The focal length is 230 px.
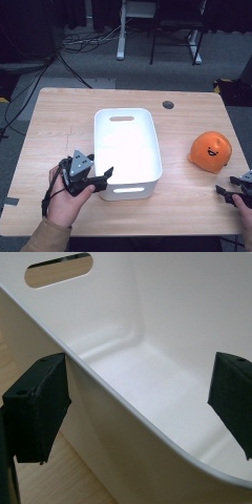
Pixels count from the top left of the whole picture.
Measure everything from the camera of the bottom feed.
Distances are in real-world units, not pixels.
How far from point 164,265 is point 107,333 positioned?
11.1cm

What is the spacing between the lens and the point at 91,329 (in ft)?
1.003

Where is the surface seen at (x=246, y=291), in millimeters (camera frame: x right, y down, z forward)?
(120, -87, 226)

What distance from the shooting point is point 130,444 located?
0.097 meters

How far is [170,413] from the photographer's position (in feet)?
0.805

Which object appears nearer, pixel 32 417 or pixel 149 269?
pixel 32 417

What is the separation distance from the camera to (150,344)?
1.015 feet

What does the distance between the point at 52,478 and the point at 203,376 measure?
0.645 feet

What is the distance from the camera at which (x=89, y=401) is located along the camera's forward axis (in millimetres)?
109

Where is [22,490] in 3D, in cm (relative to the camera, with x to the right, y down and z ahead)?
(-8.7, 9.5, 19.0)

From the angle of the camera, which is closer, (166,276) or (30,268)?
(166,276)

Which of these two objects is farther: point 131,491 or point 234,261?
point 234,261

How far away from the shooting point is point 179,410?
248 millimetres

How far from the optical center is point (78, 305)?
286 mm

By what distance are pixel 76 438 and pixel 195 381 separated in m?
0.161

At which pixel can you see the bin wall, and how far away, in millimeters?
[196, 319], 267 millimeters

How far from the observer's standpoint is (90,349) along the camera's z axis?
0.972 feet

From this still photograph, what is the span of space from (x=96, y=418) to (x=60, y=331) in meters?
0.199
